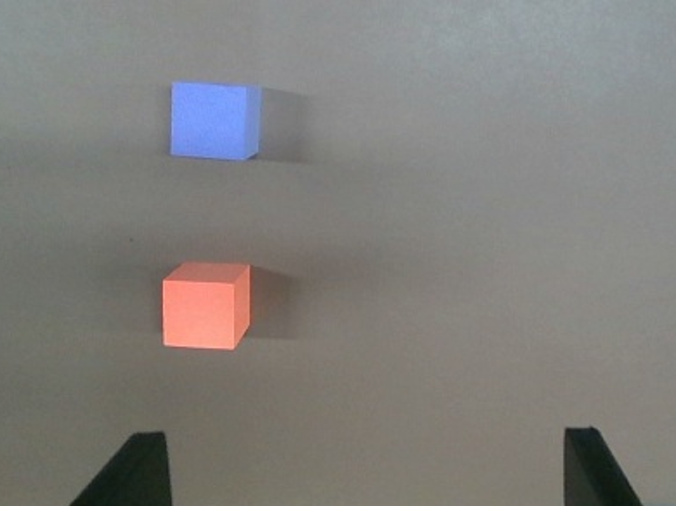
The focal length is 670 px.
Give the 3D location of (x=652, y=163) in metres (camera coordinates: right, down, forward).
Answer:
(0.285, -0.080, 0.577)

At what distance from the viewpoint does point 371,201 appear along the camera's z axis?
2.024ft

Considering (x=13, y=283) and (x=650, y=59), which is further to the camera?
(x=13, y=283)

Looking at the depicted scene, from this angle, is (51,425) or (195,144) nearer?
(195,144)

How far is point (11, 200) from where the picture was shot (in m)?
0.655

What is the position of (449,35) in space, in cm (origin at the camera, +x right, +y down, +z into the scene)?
(9.8, -19.1, 56.8)

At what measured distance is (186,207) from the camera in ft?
2.095

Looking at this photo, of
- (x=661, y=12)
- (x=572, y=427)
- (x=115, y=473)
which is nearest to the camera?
(x=115, y=473)

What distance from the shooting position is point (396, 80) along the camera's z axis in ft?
1.919

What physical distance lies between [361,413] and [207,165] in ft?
0.924

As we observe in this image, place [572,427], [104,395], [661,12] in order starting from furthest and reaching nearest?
1. [104,395]
2. [572,427]
3. [661,12]

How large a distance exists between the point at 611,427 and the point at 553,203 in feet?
0.769

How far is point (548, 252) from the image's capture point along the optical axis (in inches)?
24.04

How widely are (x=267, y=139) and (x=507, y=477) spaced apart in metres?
0.408

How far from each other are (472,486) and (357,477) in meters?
0.115

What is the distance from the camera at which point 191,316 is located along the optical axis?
1.977 feet

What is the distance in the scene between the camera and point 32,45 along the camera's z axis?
614mm

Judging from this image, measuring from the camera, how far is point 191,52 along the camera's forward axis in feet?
1.966

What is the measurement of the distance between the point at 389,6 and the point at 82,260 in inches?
14.65

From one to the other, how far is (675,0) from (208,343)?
0.505m

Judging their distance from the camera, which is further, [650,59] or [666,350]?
[666,350]

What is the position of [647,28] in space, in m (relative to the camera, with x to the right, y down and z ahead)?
(0.270, -0.196, 0.547)

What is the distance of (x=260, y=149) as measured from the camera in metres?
0.615
